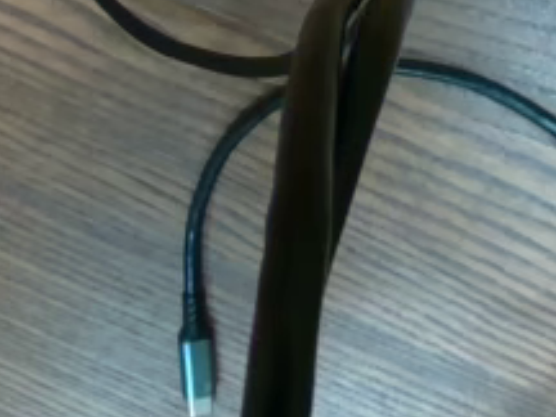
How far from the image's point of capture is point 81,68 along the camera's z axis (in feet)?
0.831

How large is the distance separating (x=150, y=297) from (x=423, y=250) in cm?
8.9

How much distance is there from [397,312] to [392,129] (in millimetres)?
58

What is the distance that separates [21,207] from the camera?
26.9 cm

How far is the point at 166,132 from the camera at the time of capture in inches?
10.07

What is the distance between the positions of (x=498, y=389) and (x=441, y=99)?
94 mm

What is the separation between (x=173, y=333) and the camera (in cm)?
27.5

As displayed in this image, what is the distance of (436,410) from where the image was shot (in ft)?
0.886

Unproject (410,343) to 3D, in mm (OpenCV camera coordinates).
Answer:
(41, 42, 265)

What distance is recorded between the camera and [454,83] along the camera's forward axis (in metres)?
0.240

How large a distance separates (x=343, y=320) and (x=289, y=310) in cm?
19.9

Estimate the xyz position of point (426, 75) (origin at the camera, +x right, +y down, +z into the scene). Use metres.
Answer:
(0.042, -0.038, 0.239)

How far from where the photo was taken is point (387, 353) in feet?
0.875

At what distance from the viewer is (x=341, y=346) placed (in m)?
0.268

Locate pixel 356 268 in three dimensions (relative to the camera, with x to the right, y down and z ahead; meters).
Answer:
(0.024, 0.019, 0.261)

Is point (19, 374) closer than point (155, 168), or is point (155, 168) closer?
point (155, 168)

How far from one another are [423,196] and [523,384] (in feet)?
0.225

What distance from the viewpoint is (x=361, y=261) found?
10.22 inches

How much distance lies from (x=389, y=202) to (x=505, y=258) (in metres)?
0.039
